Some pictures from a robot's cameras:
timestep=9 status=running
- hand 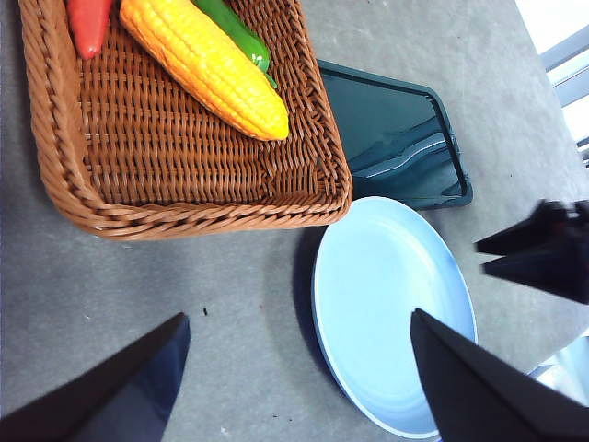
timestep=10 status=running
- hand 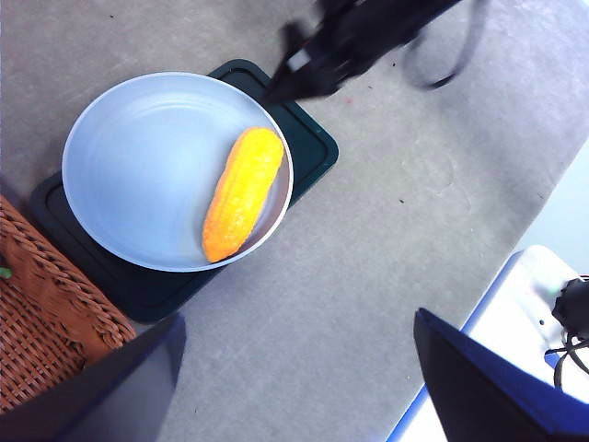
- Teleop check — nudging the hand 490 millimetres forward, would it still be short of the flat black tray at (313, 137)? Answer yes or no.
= no
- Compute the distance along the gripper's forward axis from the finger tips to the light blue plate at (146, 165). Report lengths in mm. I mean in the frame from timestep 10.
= 289
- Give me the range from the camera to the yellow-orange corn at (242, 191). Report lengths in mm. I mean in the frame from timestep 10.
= 361
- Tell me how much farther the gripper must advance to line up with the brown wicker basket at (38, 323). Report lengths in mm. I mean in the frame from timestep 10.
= 177
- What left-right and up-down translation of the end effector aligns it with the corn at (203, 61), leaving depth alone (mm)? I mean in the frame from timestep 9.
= 66 left; 73 up
